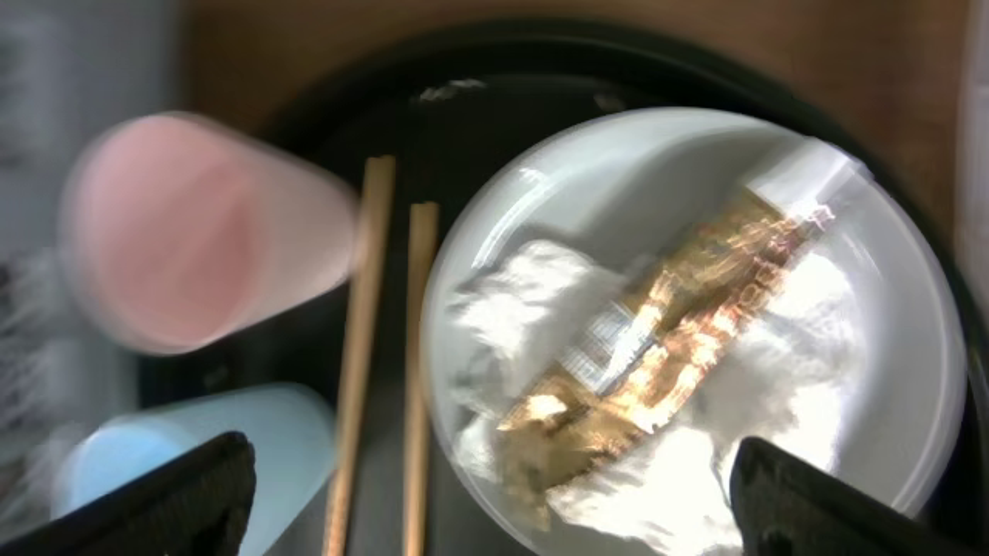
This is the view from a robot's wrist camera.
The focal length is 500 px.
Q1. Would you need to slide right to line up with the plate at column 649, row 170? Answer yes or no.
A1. Yes

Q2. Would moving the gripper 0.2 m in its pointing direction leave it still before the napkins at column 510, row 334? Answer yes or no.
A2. No

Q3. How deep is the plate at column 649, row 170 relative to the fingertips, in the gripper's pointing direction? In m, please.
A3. 0.128 m

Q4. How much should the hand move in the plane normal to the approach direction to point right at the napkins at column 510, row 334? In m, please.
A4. Right 0.008 m, then down 0.044 m

